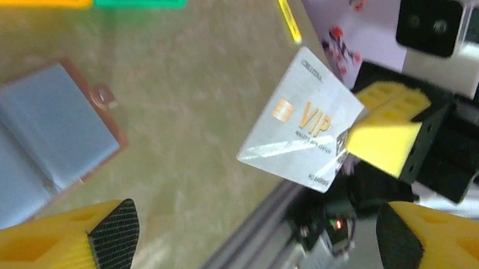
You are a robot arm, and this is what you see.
Comparing distances from the fingertips to the holder at (42, 135) and to the pale silver credit card at (302, 120), the shorter one belongs to the pale silver credit card.
